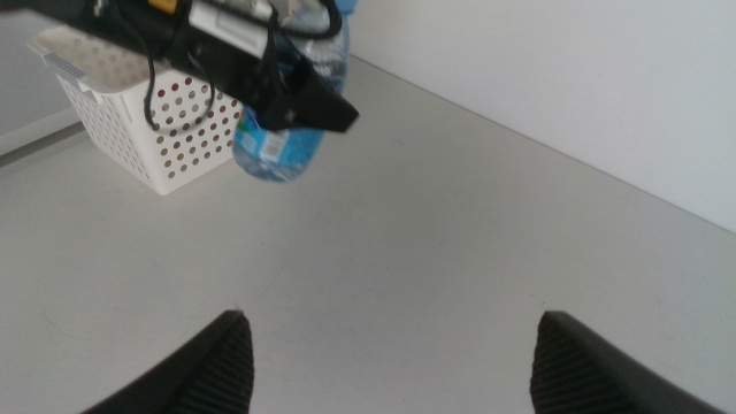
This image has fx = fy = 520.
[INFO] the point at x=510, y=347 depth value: 17 inches
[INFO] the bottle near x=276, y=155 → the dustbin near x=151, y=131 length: 8 inches
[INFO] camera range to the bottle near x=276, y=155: 15 inches
